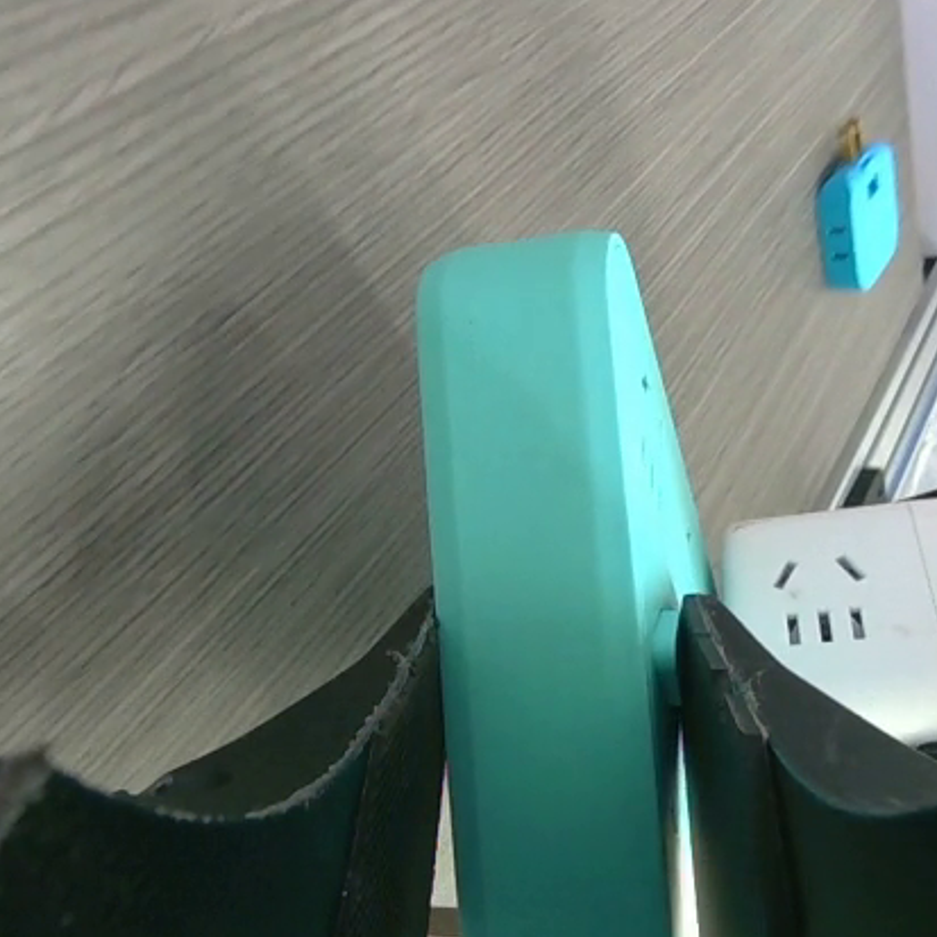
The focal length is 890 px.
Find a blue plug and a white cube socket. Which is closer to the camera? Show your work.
Blue plug: pixel (858, 191), depth ≈ 39.5 cm
White cube socket: pixel (879, 600), depth ≈ 17.6 cm
Compare the depths: 17.6 < 39.5
Answer: white cube socket
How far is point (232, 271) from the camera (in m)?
0.166
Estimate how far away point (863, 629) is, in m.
0.173
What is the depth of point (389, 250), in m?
0.196
